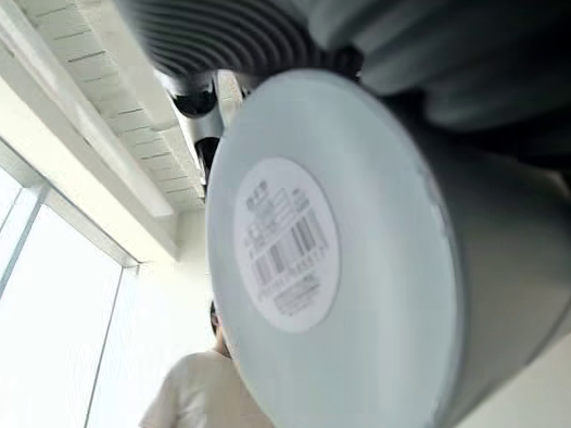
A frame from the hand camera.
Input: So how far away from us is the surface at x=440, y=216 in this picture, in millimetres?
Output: Somewhere near 57 millimetres.
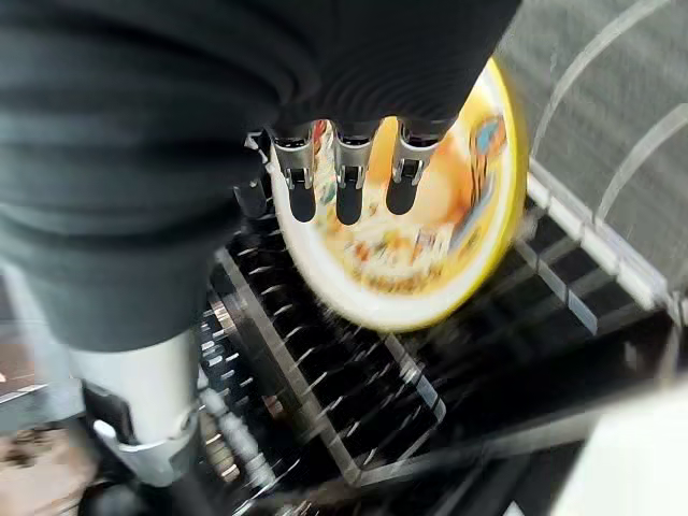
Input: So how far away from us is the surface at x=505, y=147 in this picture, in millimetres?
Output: Somewhere near 182 millimetres.
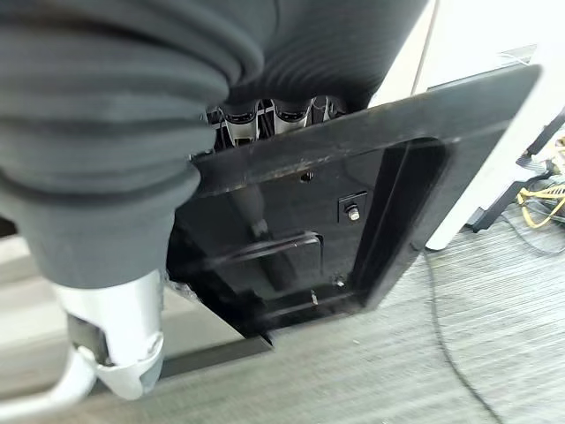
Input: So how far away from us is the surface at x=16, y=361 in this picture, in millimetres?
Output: Somewhere near 145 millimetres.
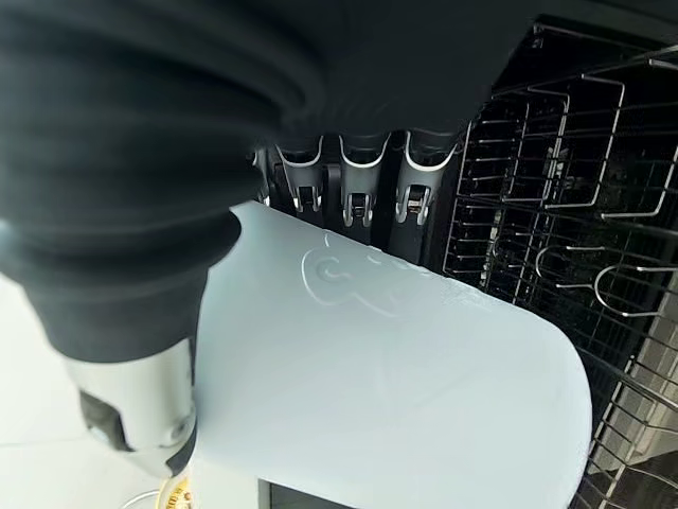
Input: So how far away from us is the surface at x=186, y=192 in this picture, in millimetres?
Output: Somewhere near 51 millimetres.
